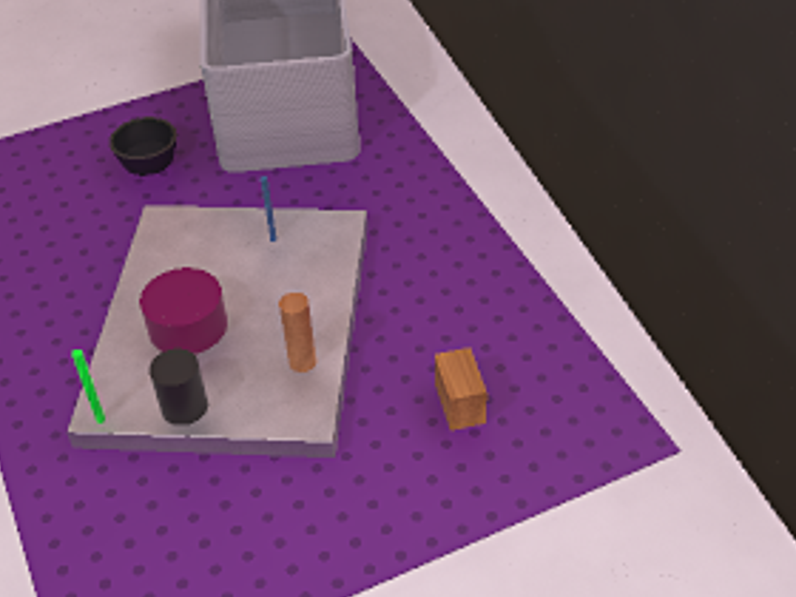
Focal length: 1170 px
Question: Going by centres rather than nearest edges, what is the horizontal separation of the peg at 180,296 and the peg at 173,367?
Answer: 67 mm

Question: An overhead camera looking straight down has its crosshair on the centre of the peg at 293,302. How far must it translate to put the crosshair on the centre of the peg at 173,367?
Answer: 78 mm

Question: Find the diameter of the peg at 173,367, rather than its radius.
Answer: 29 mm

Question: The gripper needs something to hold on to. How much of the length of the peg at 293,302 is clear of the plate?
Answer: 53 mm

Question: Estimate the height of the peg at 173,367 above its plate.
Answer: 37 mm

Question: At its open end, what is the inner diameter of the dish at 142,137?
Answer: 45 mm

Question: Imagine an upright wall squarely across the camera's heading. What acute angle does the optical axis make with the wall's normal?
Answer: 46 deg

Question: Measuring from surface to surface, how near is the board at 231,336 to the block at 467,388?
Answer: 57 mm

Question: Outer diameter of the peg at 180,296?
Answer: 51 mm

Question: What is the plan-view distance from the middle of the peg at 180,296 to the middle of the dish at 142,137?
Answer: 201 mm

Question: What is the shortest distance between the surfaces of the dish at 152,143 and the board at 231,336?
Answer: 47 mm

